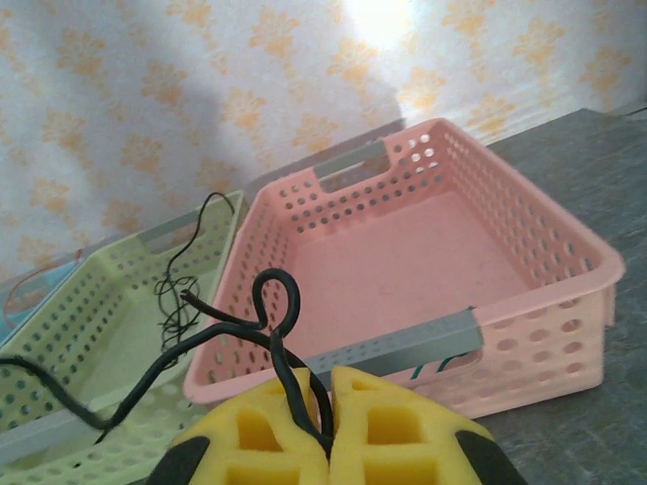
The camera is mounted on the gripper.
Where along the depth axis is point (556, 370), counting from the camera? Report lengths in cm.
19.1 centimetres
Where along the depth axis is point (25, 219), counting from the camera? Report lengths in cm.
53.2 centimetres
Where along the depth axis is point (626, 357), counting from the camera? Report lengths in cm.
21.0 centimetres
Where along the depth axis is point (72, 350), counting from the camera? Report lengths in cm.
39.2 centimetres
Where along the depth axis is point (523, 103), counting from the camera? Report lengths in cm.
49.4 centimetres
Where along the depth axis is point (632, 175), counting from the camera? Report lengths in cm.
34.2 centimetres
